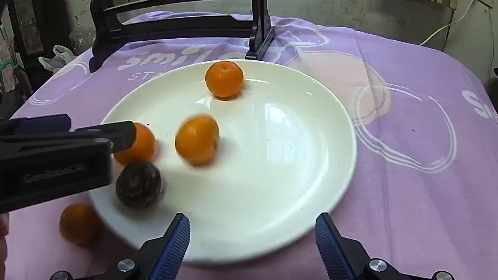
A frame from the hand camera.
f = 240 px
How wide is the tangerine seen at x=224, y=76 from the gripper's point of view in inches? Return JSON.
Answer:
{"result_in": 1.8}
